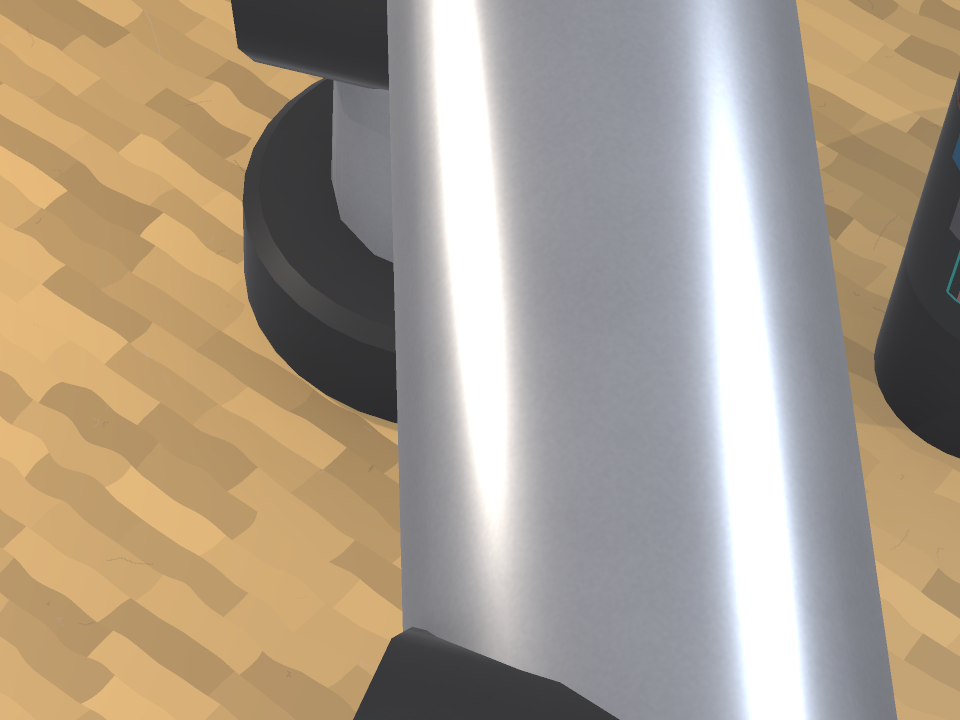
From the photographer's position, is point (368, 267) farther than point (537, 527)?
Yes

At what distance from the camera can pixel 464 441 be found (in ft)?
0.972

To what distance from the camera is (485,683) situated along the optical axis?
0.269 m

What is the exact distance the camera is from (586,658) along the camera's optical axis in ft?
0.892

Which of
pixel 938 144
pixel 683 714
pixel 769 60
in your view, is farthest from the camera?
pixel 938 144

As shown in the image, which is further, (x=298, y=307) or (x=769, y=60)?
(x=298, y=307)

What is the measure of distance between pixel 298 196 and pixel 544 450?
0.299m

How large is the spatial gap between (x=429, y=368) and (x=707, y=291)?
38 mm

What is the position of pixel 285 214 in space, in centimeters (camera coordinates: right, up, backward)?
(-4.8, 3.6, -57.3)

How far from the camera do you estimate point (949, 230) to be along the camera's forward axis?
53.9cm

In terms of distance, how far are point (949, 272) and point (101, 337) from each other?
21.1 centimetres

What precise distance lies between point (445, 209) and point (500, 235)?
0.014 m

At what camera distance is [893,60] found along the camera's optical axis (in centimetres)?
67.3

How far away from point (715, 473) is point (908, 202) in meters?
0.370

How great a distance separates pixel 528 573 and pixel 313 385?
0.304m

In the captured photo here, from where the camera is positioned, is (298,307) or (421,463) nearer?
(421,463)

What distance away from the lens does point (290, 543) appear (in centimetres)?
55.4

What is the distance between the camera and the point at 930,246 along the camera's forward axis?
1.805ft

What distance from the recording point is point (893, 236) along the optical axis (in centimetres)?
63.0

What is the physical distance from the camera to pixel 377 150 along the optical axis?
539 millimetres

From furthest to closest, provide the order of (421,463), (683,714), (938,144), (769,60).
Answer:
1. (938,144)
2. (769,60)
3. (421,463)
4. (683,714)

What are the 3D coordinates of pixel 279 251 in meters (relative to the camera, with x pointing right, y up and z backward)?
(-0.049, 0.026, -0.566)

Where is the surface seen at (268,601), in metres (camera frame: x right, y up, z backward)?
(-0.049, -0.056, -0.544)
